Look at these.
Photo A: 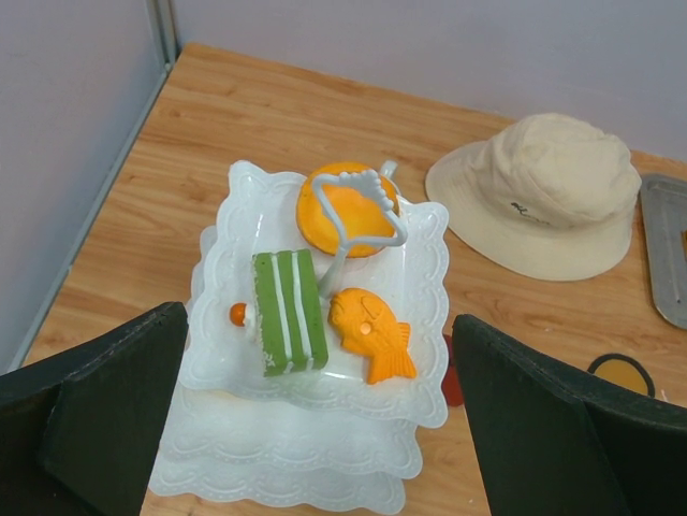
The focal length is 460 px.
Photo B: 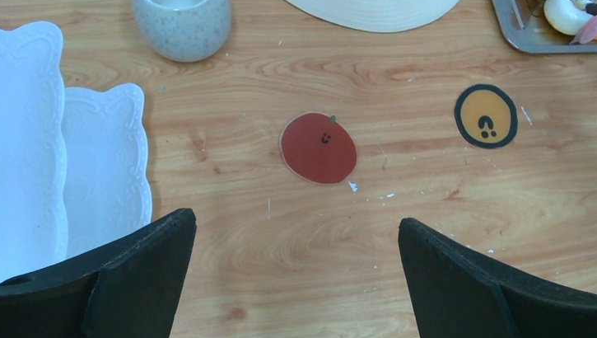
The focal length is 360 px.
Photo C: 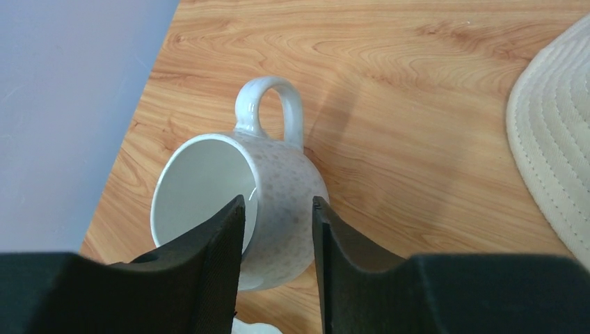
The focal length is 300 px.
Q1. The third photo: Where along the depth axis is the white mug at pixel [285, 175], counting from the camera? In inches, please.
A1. 5.9 inches

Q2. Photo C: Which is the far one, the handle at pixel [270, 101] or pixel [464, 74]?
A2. the handle at pixel [270, 101]

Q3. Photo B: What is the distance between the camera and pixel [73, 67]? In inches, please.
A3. 14.9 inches

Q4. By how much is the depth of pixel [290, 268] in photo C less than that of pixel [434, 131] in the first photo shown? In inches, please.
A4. 21.8 inches

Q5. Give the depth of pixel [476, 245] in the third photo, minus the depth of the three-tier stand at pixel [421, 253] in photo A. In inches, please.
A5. -5.6 inches

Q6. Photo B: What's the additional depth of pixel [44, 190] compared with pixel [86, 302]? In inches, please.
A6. 9.8 inches

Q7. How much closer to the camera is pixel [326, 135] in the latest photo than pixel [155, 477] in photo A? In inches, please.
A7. 7.6 inches

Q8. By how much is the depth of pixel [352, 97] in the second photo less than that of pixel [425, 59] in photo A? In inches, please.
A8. 10.5 inches

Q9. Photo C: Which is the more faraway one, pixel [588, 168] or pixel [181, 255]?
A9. pixel [588, 168]

